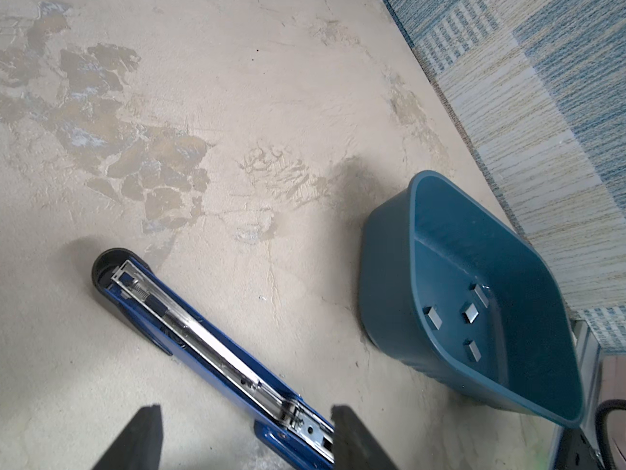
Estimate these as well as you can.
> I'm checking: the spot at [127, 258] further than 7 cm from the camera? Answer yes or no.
yes
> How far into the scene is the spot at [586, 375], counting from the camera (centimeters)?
Seen from the camera, the spot at [586, 375] lies at a depth of 56.5 cm.
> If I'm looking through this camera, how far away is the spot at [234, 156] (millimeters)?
The spot at [234, 156] sits 268 mm from the camera.
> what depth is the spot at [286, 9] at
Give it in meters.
From where the picture was taken, the spot at [286, 9] is about 0.391 m away.
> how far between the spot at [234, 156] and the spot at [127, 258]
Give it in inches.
Straight-line distance, the spot at [234, 156] to the spot at [127, 258]: 5.3 in.
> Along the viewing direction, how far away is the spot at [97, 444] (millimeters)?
The estimated depth of the spot at [97, 444] from the camera is 148 mm.
